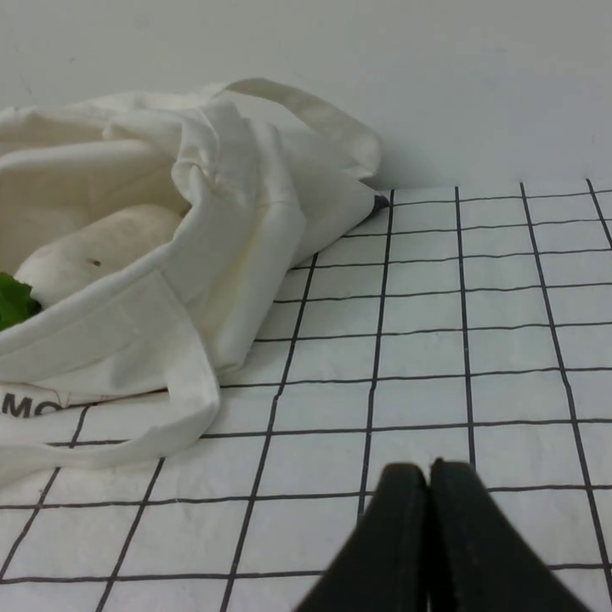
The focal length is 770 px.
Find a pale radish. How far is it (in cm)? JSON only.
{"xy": [97, 252], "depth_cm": 39.5}
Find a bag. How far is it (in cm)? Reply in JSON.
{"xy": [2, 188], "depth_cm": 42.1}
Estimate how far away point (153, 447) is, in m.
0.358
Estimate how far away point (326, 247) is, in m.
0.518
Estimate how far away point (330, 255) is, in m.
0.507
